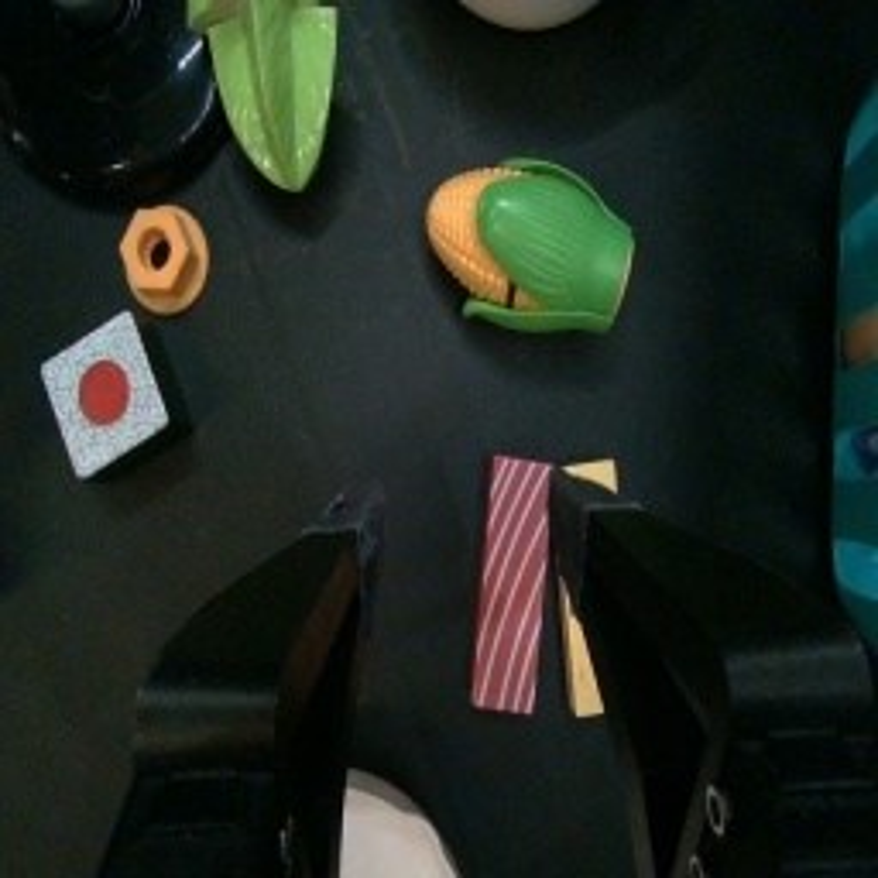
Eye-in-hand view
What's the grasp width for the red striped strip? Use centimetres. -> 2.5 centimetres.
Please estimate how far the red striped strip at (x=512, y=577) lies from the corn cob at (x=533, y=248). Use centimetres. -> 9.5 centimetres.
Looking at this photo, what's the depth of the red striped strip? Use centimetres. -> 21.3 centimetres.
